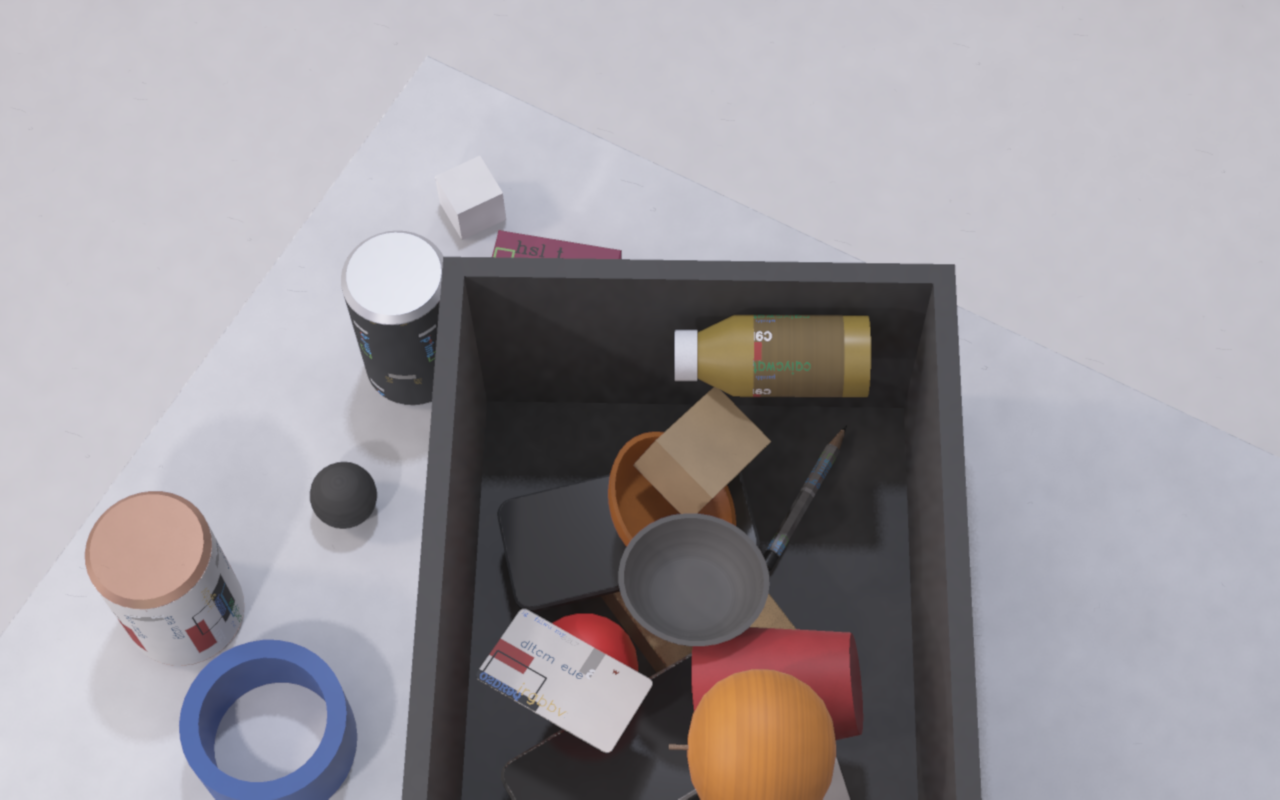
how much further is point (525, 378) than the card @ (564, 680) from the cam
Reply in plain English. Relative to the camera, point (525, 378) is deeper than the card @ (564, 680) by 0.18 m.
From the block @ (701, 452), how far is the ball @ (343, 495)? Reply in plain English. The block @ (701, 452) and the ball @ (343, 495) are 0.24 m apart.
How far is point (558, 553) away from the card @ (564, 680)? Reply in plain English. The vector from point (558, 553) to the card @ (564, 680) has a length of 0.13 m.
